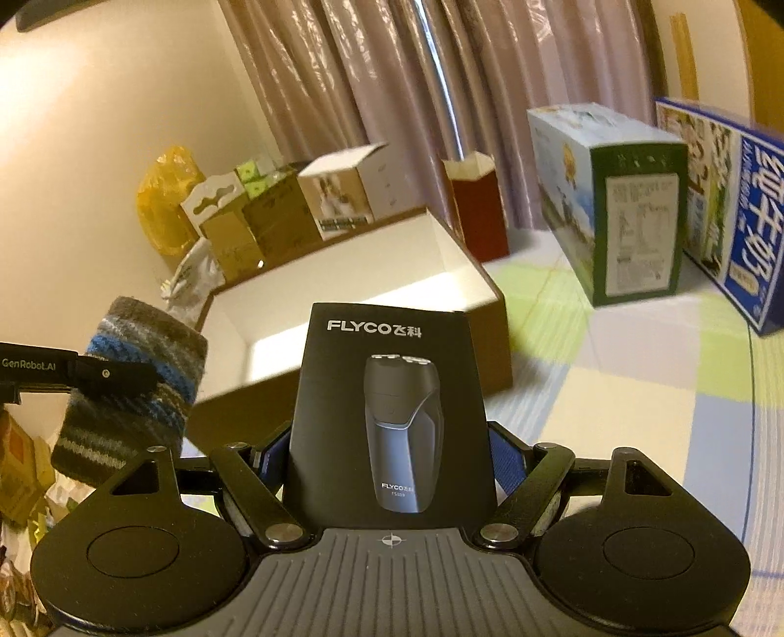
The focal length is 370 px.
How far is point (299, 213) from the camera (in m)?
1.351
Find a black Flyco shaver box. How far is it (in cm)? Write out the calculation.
Position in the image: (390, 387)
Opposite edges: (294, 415), (484, 416)
Apparent size = √((484 - 294)² + (416 - 415)²) = 190 px
True size ≈ 6.6 cm
Depth = focal length · true size / apparent size = 370 · 6.6 / 190 = 12.9 cm
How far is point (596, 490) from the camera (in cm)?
7.2
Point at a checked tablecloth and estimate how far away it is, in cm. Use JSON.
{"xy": [637, 392], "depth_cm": 30.5}
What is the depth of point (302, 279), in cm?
51.6
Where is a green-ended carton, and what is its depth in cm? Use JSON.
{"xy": [637, 221], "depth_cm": 31.9}
